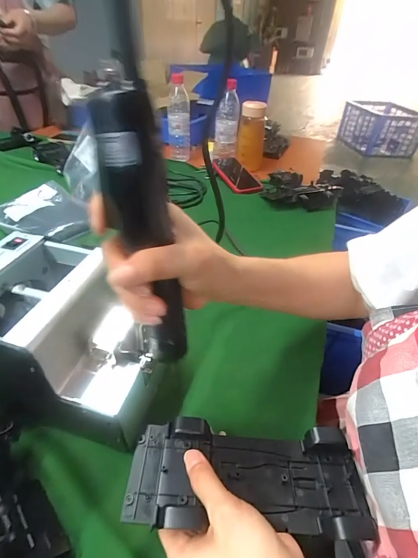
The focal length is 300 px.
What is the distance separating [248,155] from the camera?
2.850 ft

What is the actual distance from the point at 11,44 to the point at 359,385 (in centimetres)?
126.0

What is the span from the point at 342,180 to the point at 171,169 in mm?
1407

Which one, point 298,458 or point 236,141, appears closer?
point 298,458

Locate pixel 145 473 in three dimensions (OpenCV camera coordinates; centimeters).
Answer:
(-5.1, 15.8, 24.0)

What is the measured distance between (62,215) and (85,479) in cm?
47.6

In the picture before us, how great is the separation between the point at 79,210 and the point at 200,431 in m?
0.53

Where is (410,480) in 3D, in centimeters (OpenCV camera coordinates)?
(12.8, 12.8, 18.8)

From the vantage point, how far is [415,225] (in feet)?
0.97

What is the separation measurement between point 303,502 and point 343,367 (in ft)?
1.50

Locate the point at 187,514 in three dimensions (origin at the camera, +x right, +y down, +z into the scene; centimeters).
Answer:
(-1.5, 17.0, 21.4)

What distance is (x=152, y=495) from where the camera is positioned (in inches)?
8.98

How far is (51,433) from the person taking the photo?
0.30m

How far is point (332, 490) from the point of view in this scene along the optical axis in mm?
250

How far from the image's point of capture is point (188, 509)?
0.22 m

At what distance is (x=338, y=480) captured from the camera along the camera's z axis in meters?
0.26

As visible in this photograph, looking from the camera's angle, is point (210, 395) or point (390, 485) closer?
point (390, 485)

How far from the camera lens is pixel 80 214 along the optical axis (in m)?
0.62

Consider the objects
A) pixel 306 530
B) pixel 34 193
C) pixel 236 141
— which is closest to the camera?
pixel 306 530

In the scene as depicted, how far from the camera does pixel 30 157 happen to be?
0.85 metres

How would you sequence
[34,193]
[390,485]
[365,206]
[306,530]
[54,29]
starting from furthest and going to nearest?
1. [365,206]
2. [54,29]
3. [34,193]
4. [306,530]
5. [390,485]

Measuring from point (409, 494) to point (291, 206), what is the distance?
58.2cm

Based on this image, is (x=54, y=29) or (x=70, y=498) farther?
(x=54, y=29)
